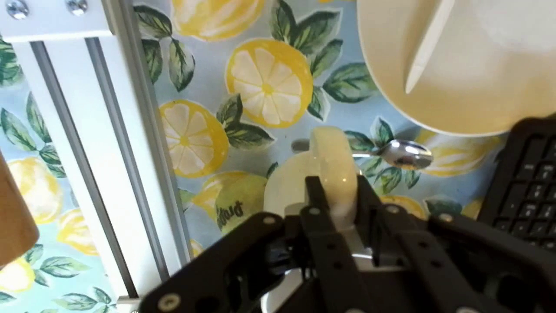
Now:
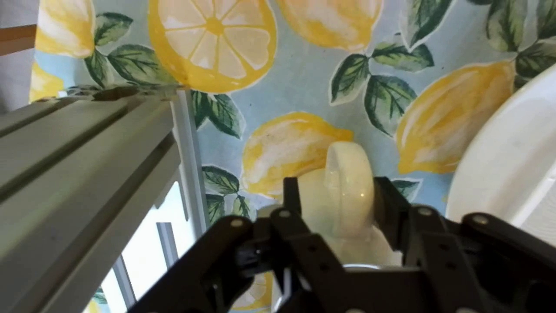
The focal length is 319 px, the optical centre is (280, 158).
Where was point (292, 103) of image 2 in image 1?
out of view
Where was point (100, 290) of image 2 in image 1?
[58, 160]
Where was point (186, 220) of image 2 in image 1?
[114, 34]
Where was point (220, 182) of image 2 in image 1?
[154, 25]
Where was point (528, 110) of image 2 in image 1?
out of view
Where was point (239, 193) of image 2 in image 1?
[173, 35]
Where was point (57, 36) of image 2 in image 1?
out of view
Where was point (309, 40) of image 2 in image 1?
out of view
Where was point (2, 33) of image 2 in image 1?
out of view
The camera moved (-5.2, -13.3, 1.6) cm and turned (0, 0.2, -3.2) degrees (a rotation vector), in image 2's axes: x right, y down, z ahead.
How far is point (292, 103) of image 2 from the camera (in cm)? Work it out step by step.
In image 1: out of view, so can't triangulate
Depth by eye ≈ 21.4 cm
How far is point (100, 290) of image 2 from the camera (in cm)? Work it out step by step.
In image 1: (58, 160)
Lens distortion: small
With the camera's turn undone = (58, 160) rotated by (0, -0.2, 3.2) degrees = (57, 148)
Disparity in y = 148 - 290 = -142 px
Pixels from centre = 148 - 158 = -10 px
Depth = (focal length · move down - pixels from centre · move ahead) / disparity = (319 · (-13.3) - (-10) · 1.6) / (-142) = (-4242.7 - (-16)) / (-142) = -4226.7 / (-142) = 29.8 cm
